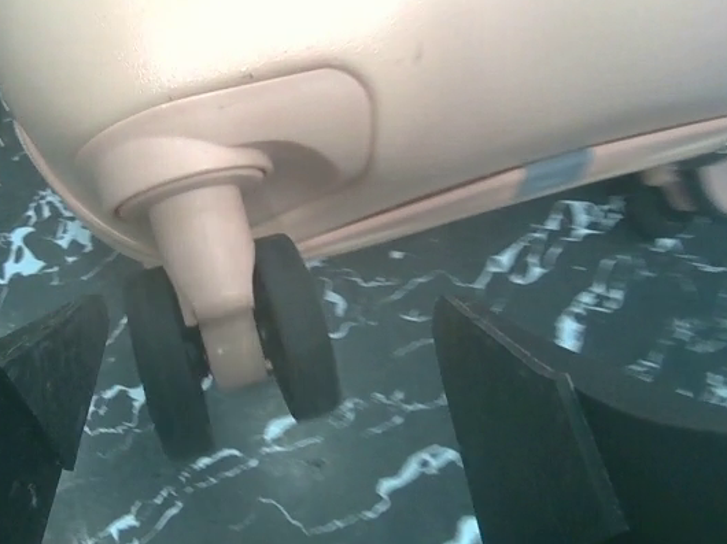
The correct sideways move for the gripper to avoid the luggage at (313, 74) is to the left.
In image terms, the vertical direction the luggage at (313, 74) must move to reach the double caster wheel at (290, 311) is down.
